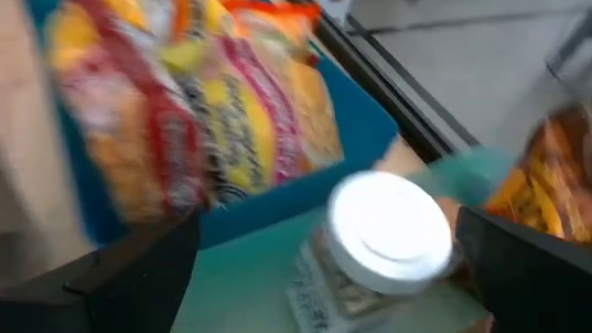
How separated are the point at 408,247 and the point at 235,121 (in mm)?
125

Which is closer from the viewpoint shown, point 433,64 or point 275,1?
point 275,1

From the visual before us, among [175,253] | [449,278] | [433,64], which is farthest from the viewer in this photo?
[433,64]

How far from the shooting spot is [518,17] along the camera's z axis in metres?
2.68

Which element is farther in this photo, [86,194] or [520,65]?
[520,65]

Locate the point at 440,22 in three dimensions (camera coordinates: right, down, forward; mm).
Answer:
(997, -993, 2444)

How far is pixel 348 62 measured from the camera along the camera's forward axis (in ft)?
1.21

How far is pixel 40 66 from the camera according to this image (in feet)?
1.04

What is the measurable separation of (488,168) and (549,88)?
233.7cm

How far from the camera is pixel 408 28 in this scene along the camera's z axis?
2.32 metres

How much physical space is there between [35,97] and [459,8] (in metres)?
2.96

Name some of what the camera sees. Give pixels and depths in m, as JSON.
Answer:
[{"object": "white lid", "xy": [389, 231], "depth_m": 0.126}]

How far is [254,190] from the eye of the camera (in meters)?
0.21

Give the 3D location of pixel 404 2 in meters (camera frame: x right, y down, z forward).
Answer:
(0.780, -1.182, 2.554)

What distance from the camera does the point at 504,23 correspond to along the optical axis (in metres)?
2.57

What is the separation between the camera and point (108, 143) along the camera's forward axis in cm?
14.6

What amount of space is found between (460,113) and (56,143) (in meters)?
1.86

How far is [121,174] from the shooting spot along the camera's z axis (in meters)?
0.15
